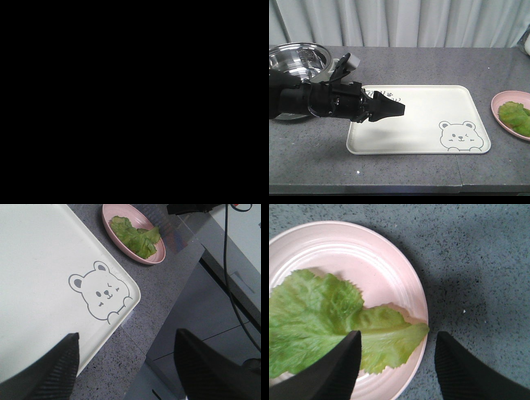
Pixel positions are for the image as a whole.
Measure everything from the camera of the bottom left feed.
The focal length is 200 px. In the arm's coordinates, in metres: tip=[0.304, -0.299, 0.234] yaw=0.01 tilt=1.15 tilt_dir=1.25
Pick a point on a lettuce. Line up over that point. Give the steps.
Lettuce: pixel (134, 237)
Spot straight below the gripper: (35, 393)
Error right in the picture: about 0.131 m
Error up in the picture: about 0.350 m
Picture right, in the arm's axes = (cos(yaw), sin(yaw)) = (cos(0.01), sin(0.01)) = (1.000, 0.010)
Picture up, in the arm's axes = (-sin(yaw), cos(yaw)) = (-0.010, 1.000)
Move = error right * picture right + error up * picture up = 0.131 * (1.000, 0.010) + 0.350 * (-0.010, 1.000) = (0.128, 0.351) m
Target = tip + move = (0.304, -0.299) + (0.128, 0.351) = (0.432, 0.052) m
Length of the move = sqrt(0.128^2 + 0.351^2) = 0.374 m
Lined up before moving (within 0.02 m)? 0.374 >= 0.02, so no
